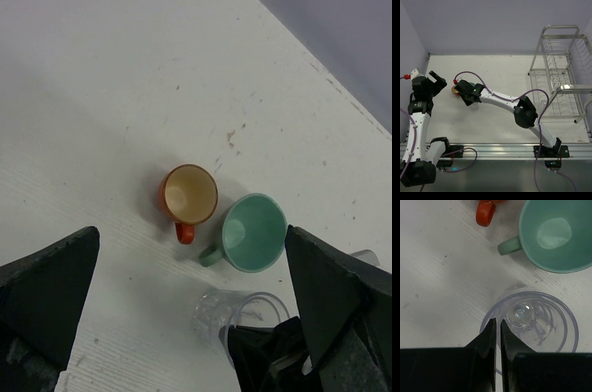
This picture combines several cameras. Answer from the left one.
Tell me whether the jaws would still fall short of the tumbler at [222, 315] once pushed 2.6 centimetres along their axis. Answer: Yes
hmm, the tumbler at [222, 315]... left of my hand or right? Answer: Right
